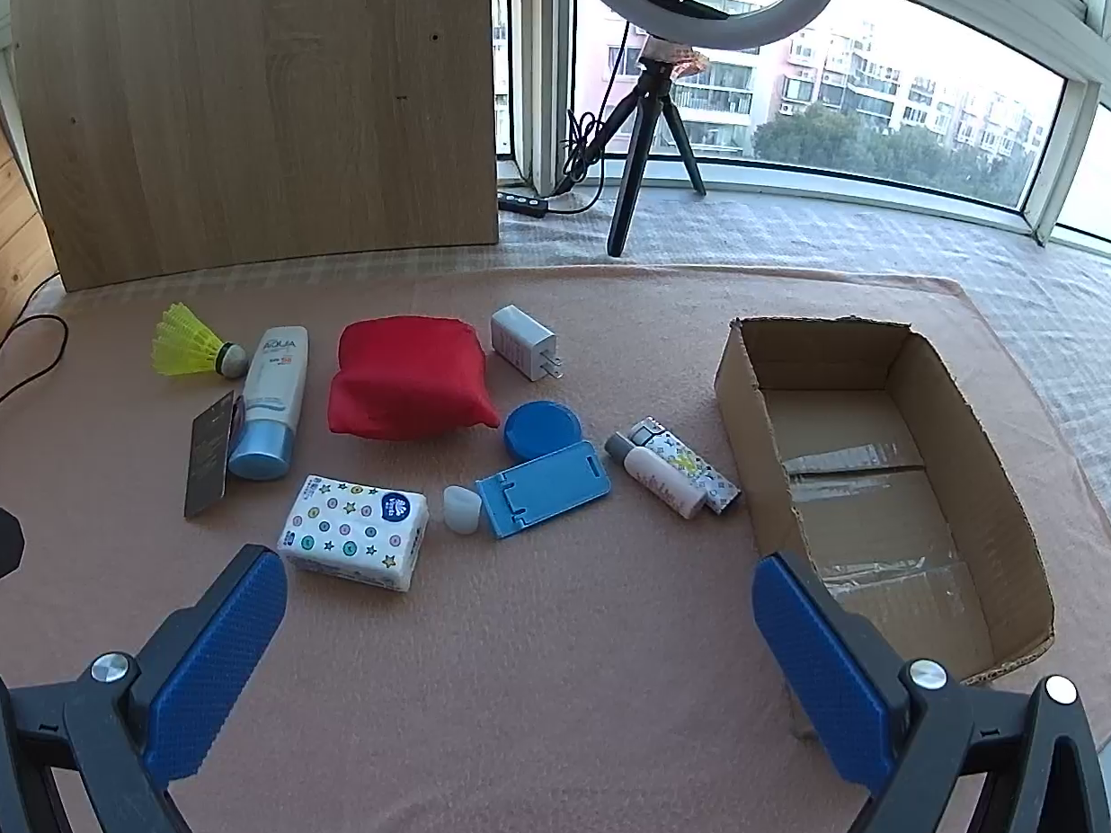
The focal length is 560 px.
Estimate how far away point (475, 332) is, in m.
0.438
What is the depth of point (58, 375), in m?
0.418
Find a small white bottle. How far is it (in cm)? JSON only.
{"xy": [641, 464], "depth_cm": 33.1}
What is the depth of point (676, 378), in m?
0.399
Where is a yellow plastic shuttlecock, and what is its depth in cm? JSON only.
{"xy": [187, 346], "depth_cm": 38.4}
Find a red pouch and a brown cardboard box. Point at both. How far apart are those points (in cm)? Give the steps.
Red pouch: pixel (412, 374), depth ~ 33.5 cm
Brown cardboard box: pixel (866, 459), depth ~ 33.5 cm
Gap across the image ~ 31.6 cm
Depth gap = 33.5 - 33.5 = 0.0 cm
Total distance = sqrt(gap across the image**2 + depth gap**2) = sqrt(31.6**2 + 0.0**2) = 31.6 cm
